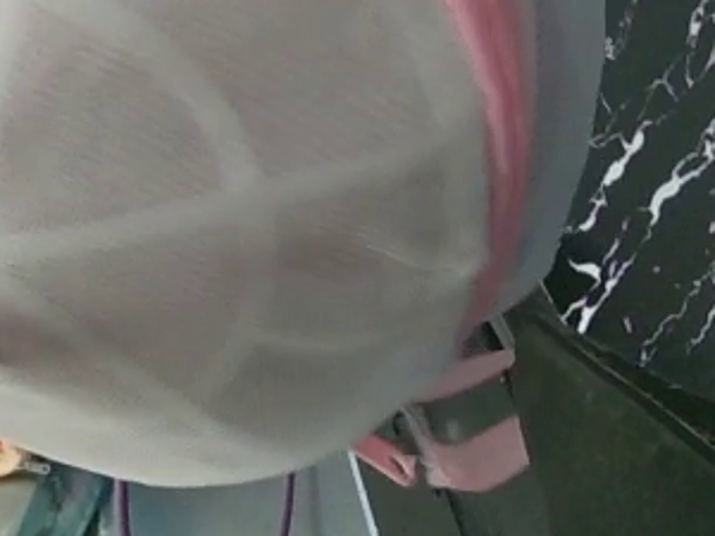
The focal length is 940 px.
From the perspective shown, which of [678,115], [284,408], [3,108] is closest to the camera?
[3,108]

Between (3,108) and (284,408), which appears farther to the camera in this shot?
(284,408)

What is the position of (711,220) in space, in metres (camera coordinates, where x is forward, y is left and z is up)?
(0.386, -0.139, 0.020)

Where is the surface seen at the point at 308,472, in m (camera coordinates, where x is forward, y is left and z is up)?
(0.601, 0.032, -0.129)

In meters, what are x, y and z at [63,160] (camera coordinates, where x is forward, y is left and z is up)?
(0.129, 0.042, 0.015)

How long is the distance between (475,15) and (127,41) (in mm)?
47

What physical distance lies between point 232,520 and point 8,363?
0.549m

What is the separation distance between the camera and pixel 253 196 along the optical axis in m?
0.133

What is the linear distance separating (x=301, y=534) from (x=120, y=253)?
483 mm

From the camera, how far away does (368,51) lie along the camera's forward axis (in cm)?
12.6

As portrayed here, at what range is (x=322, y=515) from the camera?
1.882 feet

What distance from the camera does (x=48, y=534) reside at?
32.63 inches

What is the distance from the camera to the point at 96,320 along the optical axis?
0.468ft

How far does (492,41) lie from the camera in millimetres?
128

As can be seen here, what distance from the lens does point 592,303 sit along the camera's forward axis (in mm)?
431

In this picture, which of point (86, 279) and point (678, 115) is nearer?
point (86, 279)

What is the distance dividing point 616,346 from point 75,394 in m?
0.305

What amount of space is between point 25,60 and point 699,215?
12.82 inches

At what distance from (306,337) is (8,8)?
0.221ft

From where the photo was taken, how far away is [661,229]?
16.02 inches

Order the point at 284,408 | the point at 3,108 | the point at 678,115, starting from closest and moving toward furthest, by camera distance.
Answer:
1. the point at 3,108
2. the point at 284,408
3. the point at 678,115

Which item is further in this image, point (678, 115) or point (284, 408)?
point (678, 115)

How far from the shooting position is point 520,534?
1.413 feet
